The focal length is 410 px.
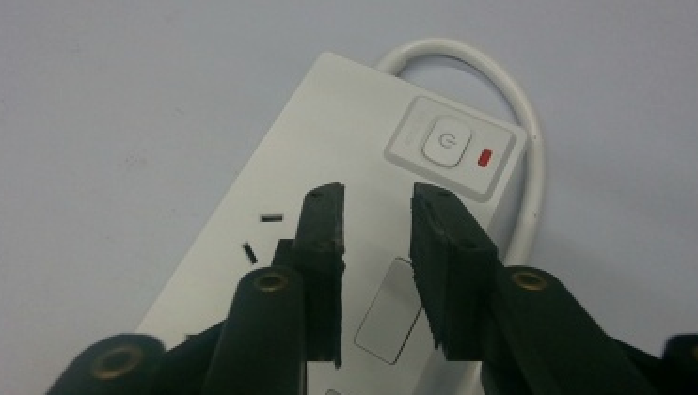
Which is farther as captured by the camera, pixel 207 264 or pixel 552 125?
pixel 552 125

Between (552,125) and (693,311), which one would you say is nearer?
(693,311)

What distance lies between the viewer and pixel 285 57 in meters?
0.19

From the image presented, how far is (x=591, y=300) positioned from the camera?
145mm

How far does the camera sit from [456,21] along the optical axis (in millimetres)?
189

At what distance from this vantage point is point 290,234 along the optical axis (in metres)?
0.14

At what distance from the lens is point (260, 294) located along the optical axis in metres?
0.07

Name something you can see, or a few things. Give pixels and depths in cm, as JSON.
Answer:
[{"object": "power button", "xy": [448, 142], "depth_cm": 13.9}]

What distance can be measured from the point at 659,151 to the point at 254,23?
185 millimetres

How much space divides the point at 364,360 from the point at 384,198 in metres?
0.05

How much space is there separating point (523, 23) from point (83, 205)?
211mm

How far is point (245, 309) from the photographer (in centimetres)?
6.4

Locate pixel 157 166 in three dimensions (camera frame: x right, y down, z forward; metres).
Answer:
(-0.084, -0.014, 0.176)

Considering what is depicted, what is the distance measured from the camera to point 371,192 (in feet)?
0.45

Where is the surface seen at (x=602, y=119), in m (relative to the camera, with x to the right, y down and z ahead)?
(0.103, -0.032, 0.167)

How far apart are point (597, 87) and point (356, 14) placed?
0.11 m

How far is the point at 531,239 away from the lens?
145 mm

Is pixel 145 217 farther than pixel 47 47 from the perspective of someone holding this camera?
No
